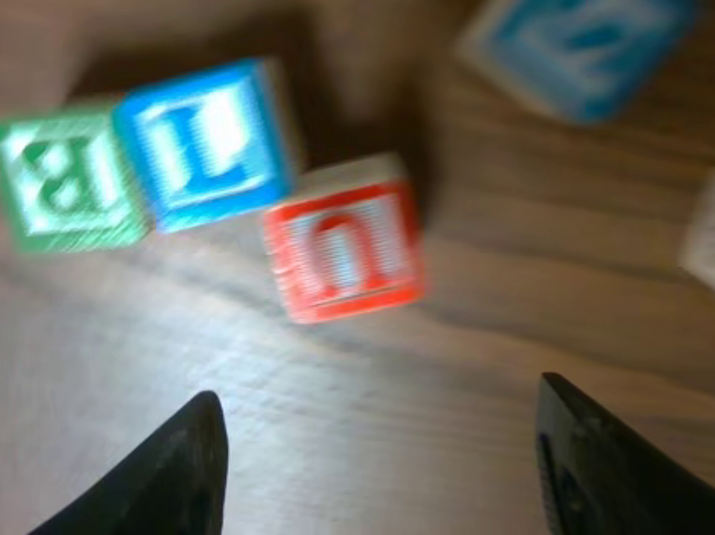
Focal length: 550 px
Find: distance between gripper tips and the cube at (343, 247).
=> Roughly 4.5 cm
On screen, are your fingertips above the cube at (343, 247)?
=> No
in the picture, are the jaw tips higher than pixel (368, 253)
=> No
